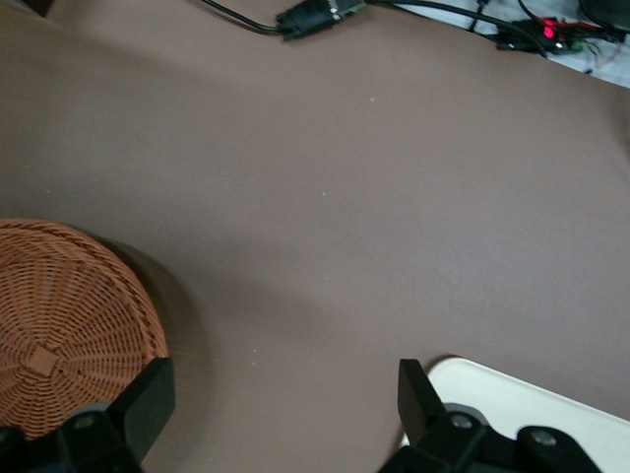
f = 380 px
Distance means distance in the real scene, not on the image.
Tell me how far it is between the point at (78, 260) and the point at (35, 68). 21.7 cm
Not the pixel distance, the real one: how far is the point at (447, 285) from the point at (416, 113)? 18.5 cm
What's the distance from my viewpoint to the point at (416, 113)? 40.5 cm
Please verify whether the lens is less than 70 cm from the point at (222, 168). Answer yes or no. yes
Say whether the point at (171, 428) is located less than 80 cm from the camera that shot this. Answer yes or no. yes
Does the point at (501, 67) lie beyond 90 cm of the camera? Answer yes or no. no
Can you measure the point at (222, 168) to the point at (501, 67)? 31.6 cm
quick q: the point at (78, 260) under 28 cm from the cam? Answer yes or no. no
